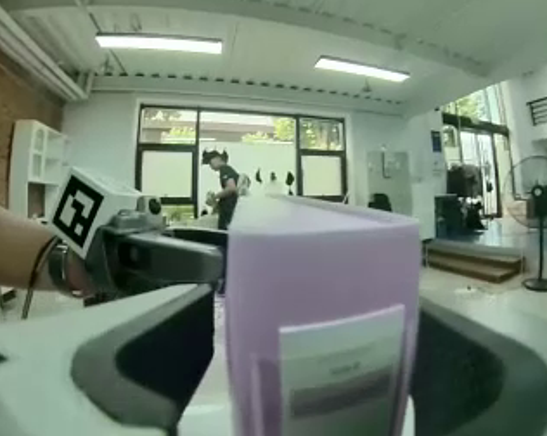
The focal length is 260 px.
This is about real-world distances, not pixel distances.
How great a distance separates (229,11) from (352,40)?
1270mm

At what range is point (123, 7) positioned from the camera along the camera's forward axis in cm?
163.6

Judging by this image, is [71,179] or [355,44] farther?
[355,44]

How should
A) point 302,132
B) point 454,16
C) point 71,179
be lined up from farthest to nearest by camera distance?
1. point 302,132
2. point 454,16
3. point 71,179

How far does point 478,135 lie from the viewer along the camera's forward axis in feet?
15.384

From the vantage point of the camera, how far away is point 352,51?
8.491 ft

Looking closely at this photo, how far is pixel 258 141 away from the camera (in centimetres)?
411.4

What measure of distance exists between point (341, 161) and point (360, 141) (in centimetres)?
51.7

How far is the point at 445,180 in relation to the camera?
4.771 meters

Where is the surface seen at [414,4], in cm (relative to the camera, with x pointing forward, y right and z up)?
(168.2, 128.2, 194.3)

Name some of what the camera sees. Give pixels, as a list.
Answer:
- pale grey label (340, 390)

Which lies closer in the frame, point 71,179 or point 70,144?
point 71,179

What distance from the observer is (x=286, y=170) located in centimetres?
427.7

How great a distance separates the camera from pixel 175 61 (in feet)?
9.653

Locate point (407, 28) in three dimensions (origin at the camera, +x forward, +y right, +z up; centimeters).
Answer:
(207.1, 140.4, 197.8)

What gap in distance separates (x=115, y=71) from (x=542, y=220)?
19.096 ft

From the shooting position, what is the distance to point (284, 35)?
2.387 metres

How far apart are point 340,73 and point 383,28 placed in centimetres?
111.8
